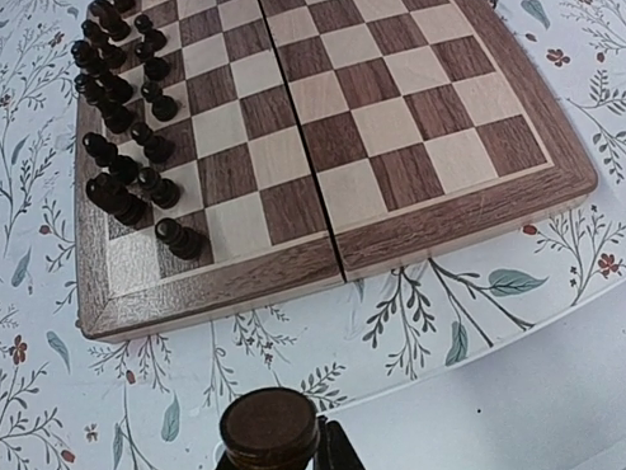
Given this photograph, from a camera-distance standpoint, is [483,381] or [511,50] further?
[511,50]

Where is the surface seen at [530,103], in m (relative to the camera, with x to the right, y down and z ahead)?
(0.120, -0.070, 0.211)

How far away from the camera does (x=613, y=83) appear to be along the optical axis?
23.3 centimetres

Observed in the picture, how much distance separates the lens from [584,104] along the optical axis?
0.760ft

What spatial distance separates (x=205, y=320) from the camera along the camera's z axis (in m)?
0.22

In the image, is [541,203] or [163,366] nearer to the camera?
[541,203]

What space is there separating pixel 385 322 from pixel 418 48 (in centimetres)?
15.4

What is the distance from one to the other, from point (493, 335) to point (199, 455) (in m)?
0.16

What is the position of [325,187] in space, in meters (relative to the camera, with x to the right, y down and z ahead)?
(0.006, -0.023, 0.211)

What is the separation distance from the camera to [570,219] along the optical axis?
21.2 centimetres

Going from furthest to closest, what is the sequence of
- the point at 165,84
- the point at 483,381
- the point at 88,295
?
the point at 165,84, the point at 88,295, the point at 483,381

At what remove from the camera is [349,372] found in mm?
206

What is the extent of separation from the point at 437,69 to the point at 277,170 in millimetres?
108

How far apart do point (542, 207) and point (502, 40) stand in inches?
4.26

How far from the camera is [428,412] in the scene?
0.19m

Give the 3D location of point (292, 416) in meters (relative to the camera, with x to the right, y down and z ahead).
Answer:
(-0.003, 0.030, 0.068)

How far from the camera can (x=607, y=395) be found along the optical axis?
0.583 feet

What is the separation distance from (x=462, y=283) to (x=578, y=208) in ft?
0.27

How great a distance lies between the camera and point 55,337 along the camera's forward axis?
234 millimetres

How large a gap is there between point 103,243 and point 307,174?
12.0 centimetres

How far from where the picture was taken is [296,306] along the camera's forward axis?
8.68 inches

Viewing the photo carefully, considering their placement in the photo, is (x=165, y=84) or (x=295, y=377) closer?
(x=295, y=377)

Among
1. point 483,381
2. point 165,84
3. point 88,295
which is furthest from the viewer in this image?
point 165,84
